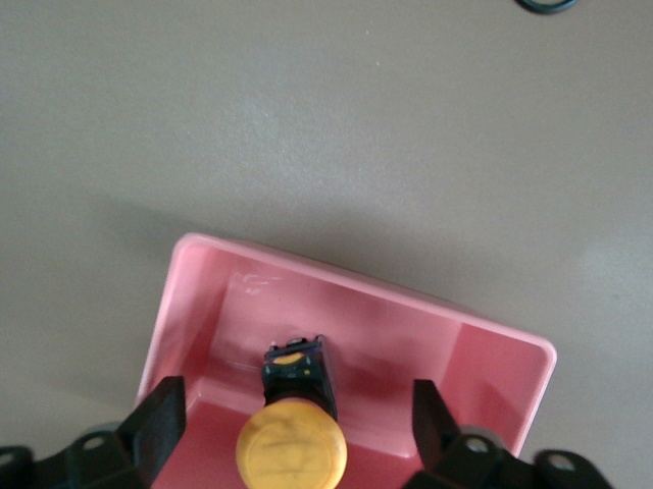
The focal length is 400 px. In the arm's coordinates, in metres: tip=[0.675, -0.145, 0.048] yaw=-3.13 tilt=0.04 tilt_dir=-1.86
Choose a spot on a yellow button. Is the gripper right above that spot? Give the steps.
Yellow button: pixel (291, 447)
Where the gripper would land: (303, 389)
Error right in the picture ≈ -0.003 m
Error up in the picture ≈ -0.008 m
Picture right, in the arm's axes = (cos(yaw), sin(yaw)) = (cos(-3.13), sin(-3.13)) = (-1.000, -0.012)
Picture up, in the arm's axes = (-sin(yaw), cos(yaw)) = (0.012, -1.000)
Move = error right × picture right + error up × picture up = -0.003 × (-1.000, -0.012) + (-0.008) × (0.012, -1.000) = (0.003, 0.008) m
Goal = tip + move = (0.675, -0.145) + (0.003, 0.008) = (0.678, -0.137) m
Distance to move = √(0.003² + 0.008²) = 0.009 m
Lined up (within 0.02 m)? 0.009 < 0.02, so yes
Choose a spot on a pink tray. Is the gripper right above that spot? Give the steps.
Pink tray: pixel (357, 284)
Where the gripper would land: (303, 389)
Error right in the picture ≈ 0.022 m
Error up in the picture ≈ 0.046 m
Picture right, in the arm's axes = (cos(yaw), sin(yaw)) = (cos(-3.13), sin(-3.13)) = (-1.000, -0.012)
Picture up, in the arm's axes = (-sin(yaw), cos(yaw)) = (0.012, -1.000)
Move = error right × picture right + error up × picture up = 0.022 × (-1.000, -0.012) + 0.046 × (0.012, -1.000) = (-0.021, -0.046) m
Goal = tip + move = (0.675, -0.145) + (-0.021, -0.046) = (0.654, -0.191) m
Distance to move = √((-0.021)² + (-0.046)²) = 0.051 m
Lined up (within 0.02 m)? 0.051 ≥ 0.02, so no
